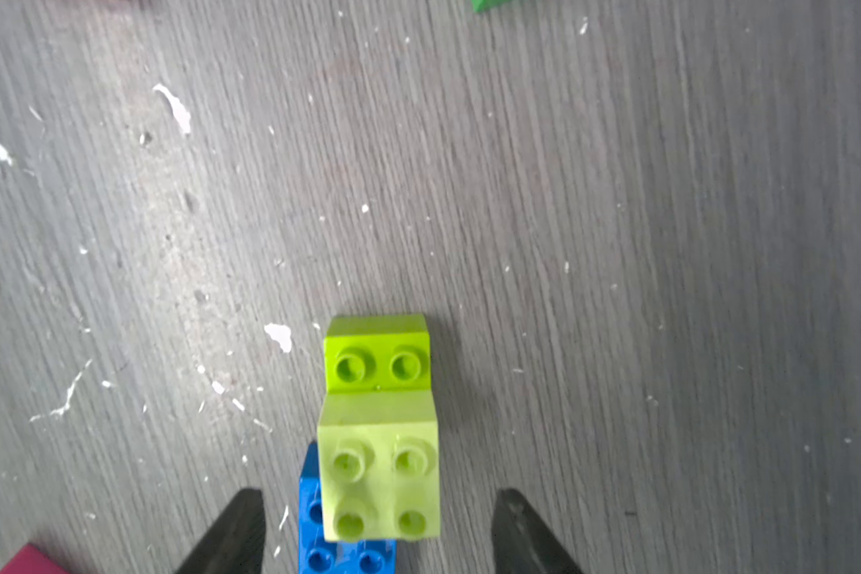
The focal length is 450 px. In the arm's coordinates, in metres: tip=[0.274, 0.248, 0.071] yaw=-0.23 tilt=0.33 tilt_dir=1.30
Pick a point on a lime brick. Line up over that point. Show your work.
Lime brick: pixel (375, 348)
Going straight down, the gripper lands at: (397, 462)
Offset right in the image ≈ -0.007 m
Offset up in the image ≈ 0.021 m
Image right, in the arm's axes = (cos(yaw), sin(yaw)) = (cos(-0.23), sin(-0.23)) = (0.974, -0.228)
Image up, in the arm's axes = (-sin(yaw), cos(yaw)) = (0.228, 0.974)
Move = offset right × image right + offset up × image up = -0.007 × (0.974, -0.228) + 0.021 × (0.228, 0.974) = (-0.002, 0.022) m
New position = tip + move = (0.274, 0.248) + (-0.002, 0.022) = (0.272, 0.270) m
Distance to move = √((-0.002)² + 0.022²) = 0.022 m
Lined up to begin with (within 0.02 m)? 0.022 ≥ 0.02, so no
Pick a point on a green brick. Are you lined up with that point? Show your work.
Green brick: pixel (379, 428)
Going straight down, the gripper lands at: (397, 462)
Offset right in the image ≈ -0.005 m
Offset up in the image ≈ 0.008 m
Image right, in the arm's axes = (cos(yaw), sin(yaw)) = (cos(-0.23), sin(-0.23)) = (0.974, -0.228)
Image up, in the arm's axes = (-sin(yaw), cos(yaw)) = (0.228, 0.974)
Move = offset right × image right + offset up × image up = -0.005 × (0.974, -0.228) + 0.008 × (0.228, 0.974) = (-0.003, 0.009) m
New position = tip + move = (0.274, 0.248) + (-0.003, 0.009) = (0.271, 0.257) m
Distance to move = √((-0.003)² + 0.009²) = 0.009 m
Lined up (within 0.02 m)? 0.009 < 0.02, so yes
